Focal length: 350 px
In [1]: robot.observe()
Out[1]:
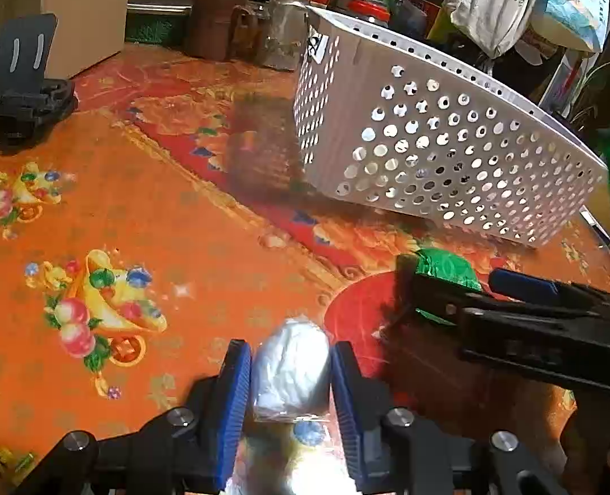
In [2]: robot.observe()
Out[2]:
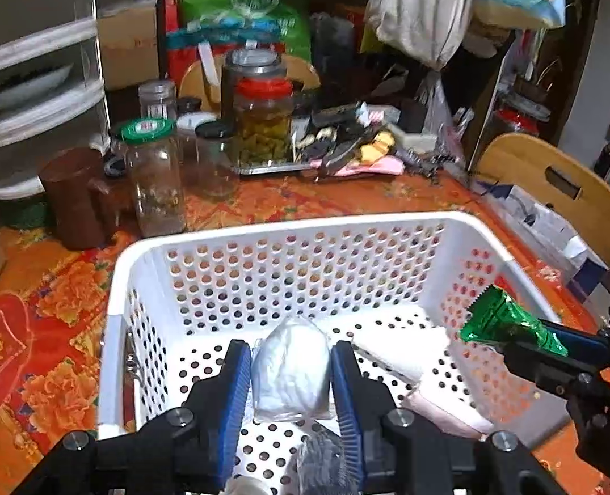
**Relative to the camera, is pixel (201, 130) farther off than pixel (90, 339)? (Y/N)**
Y.

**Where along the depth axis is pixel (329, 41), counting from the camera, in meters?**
Approximately 0.969 meters.

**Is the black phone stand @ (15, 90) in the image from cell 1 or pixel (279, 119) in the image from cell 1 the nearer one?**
The black phone stand @ (15, 90) in the image from cell 1.

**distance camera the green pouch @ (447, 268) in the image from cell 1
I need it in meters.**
Approximately 0.216 meters.

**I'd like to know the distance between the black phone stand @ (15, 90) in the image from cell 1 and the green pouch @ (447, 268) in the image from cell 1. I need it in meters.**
Approximately 0.350 meters.

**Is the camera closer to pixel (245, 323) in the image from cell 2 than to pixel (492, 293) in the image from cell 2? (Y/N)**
N.

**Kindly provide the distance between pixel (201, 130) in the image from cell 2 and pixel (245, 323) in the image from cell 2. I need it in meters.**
Approximately 0.272 meters.

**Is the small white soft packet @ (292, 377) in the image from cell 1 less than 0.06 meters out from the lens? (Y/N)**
N.

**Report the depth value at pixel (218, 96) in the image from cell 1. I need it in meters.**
Approximately 0.355 meters.

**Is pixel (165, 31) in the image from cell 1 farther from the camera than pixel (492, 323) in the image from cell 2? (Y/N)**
Y.

